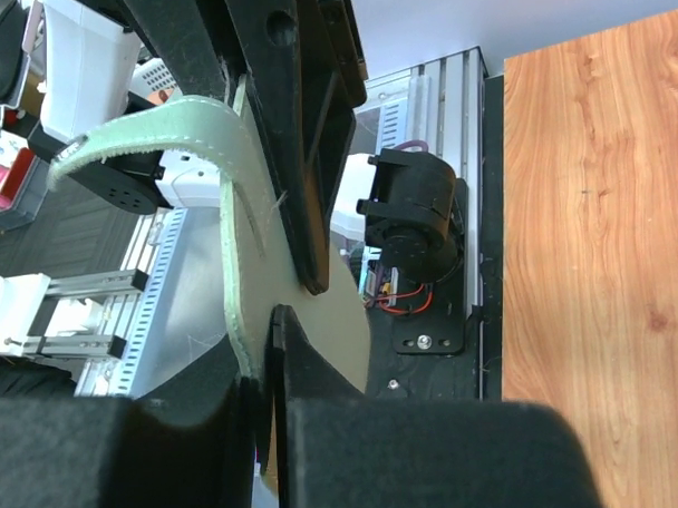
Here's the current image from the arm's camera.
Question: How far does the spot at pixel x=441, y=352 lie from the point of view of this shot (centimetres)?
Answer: 46.3 cm.

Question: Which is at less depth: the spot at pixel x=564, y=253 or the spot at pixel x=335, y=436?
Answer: The spot at pixel x=335, y=436.

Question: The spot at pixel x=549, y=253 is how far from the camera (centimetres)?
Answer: 46.7 cm.

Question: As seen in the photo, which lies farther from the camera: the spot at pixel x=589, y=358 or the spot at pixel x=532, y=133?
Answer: The spot at pixel x=532, y=133.

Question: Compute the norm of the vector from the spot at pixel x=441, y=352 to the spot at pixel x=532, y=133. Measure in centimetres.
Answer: 26.2 cm.

